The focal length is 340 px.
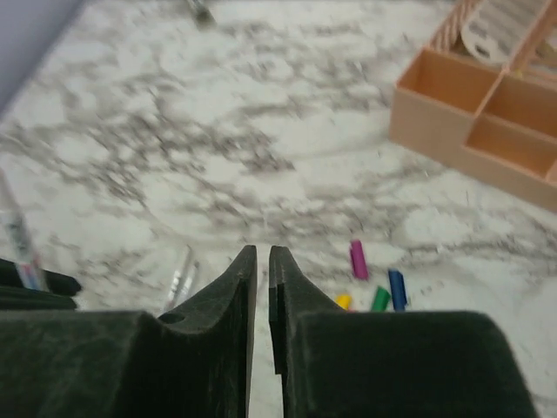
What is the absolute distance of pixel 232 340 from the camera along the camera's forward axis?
0.06m

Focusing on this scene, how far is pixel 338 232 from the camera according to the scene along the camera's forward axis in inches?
15.00

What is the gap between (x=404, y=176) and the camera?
1.293 ft

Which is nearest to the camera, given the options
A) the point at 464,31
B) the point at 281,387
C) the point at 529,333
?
the point at 281,387

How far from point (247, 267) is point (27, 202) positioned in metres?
0.53

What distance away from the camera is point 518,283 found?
32.3 centimetres

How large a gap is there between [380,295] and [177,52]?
50.2cm

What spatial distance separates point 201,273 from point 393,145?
27.4 centimetres

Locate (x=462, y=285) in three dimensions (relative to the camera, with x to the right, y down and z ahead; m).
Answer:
(0.178, 0.073, 0.333)

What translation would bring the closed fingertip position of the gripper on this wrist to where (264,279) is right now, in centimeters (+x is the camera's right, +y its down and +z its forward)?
(-1.1, 5.7, 22.5)

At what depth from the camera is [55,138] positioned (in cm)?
54.1

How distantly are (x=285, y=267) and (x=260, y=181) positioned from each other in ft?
1.06

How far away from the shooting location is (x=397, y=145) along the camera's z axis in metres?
0.41

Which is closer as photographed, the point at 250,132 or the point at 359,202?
the point at 359,202

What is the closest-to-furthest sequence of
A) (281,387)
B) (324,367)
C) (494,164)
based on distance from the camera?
(324,367) < (281,387) < (494,164)

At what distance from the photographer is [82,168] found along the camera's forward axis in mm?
501

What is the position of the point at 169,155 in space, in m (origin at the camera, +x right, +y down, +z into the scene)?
(-0.155, -0.077, 0.478)

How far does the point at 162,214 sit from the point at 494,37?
1.558 ft

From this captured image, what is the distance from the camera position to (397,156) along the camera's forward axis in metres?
0.41

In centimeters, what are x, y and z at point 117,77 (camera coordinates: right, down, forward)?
(-27.7, -22.7, 57.8)

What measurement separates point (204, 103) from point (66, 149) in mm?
228

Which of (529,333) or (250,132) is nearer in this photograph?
(529,333)

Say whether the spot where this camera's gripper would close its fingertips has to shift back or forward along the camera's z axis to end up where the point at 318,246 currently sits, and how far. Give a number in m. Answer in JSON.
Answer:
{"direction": "forward", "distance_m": 0.230}

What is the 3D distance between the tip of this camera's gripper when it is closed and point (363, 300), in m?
0.23

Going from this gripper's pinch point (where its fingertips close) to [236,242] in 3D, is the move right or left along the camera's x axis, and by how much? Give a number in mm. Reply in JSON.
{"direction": "left", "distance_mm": 44}

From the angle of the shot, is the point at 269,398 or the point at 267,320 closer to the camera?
the point at 269,398

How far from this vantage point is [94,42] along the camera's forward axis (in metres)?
0.64
